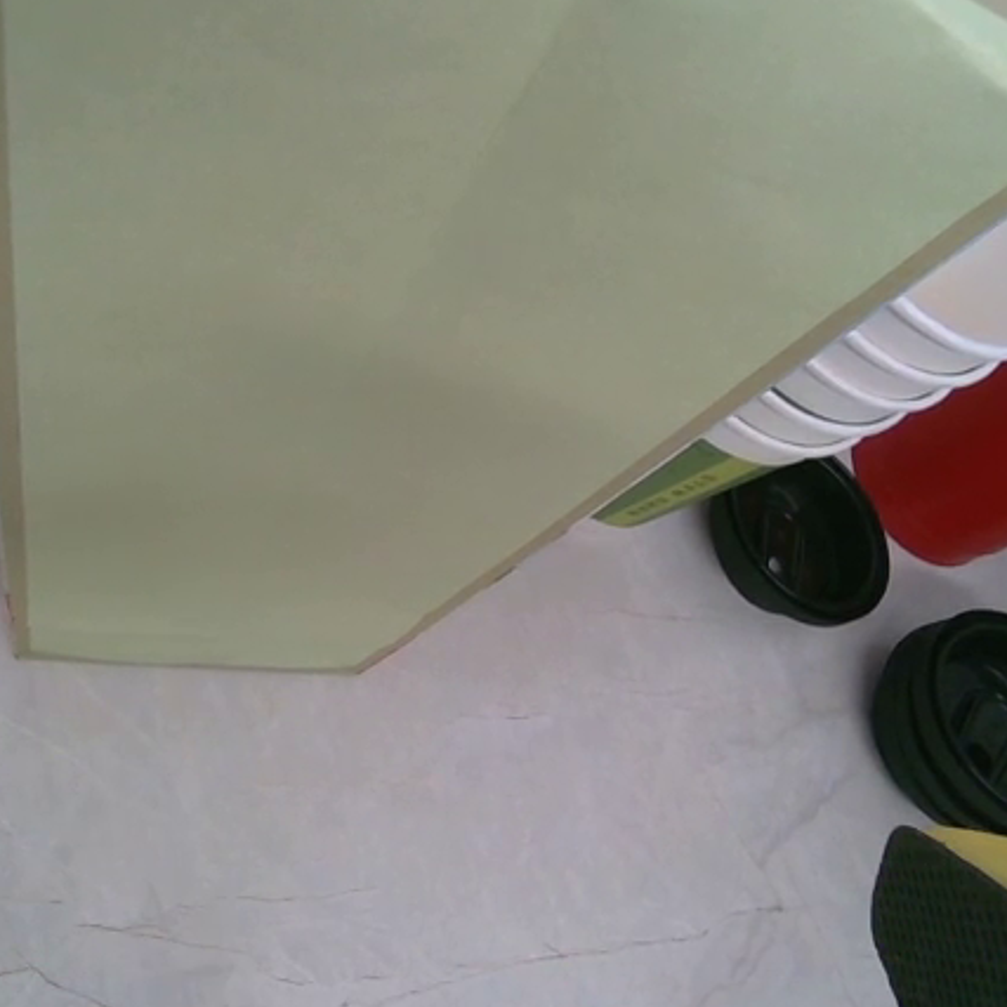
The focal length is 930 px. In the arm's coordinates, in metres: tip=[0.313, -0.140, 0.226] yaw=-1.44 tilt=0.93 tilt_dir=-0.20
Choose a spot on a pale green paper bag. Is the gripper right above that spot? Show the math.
Pale green paper bag: at (380, 293)
Spot straight below the gripper: (134, 913)
Offset right in the image ≈ -0.006 m (as if seen from straight overhead; perspective puts the point's pixel right of the landing spot)
Offset up in the image ≈ 0.067 m
Image right, in the arm's axes = (cos(yaw), sin(yaw)) = (cos(-1.44), sin(-1.44)) = (0.130, -0.991)
Image up, in the arm's axes = (-sin(yaw), cos(yaw)) = (0.991, 0.130)
Move = offset right × image right + offset up × image up = -0.006 × (0.130, -0.991) + 0.067 × (0.991, 0.130) = (0.066, 0.015) m
New position = tip + move = (0.313, -0.140) + (0.066, 0.015) = (0.379, -0.125) m
Distance to move = √(0.066² + 0.015²) = 0.068 m
Lined up (within 0.02 m)? 0.068 ≥ 0.02, so no
